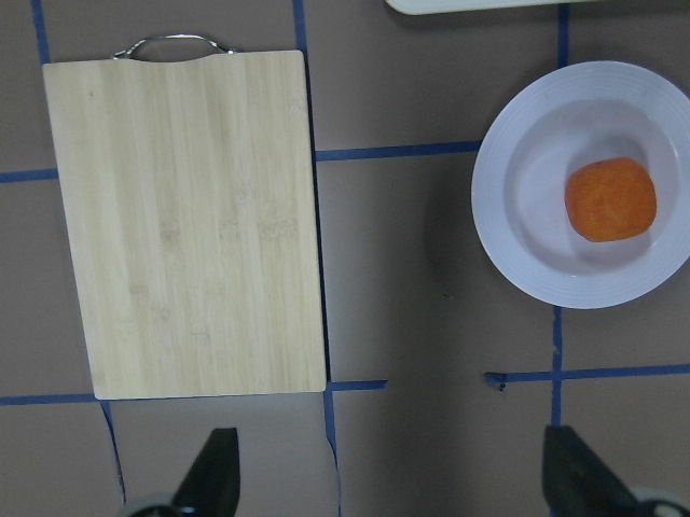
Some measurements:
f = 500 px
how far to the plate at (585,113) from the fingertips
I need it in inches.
16 inches, roughly.
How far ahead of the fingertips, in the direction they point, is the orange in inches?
Still 11 inches.
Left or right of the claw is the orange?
Hmm, right.
